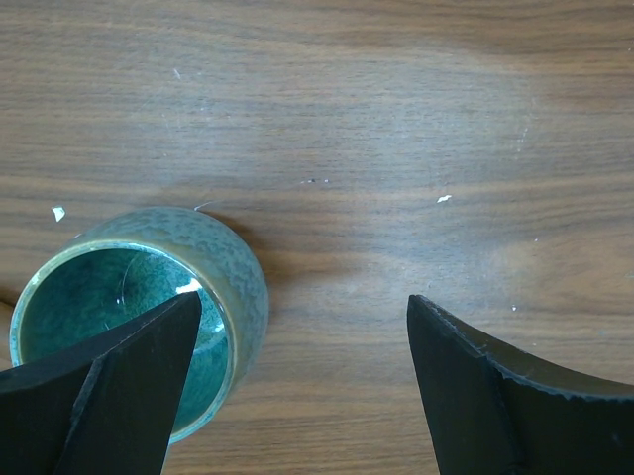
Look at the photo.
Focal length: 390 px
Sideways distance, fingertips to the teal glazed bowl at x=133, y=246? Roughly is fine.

left 0.07 meters

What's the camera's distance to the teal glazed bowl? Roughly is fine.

approx. 0.15 meters

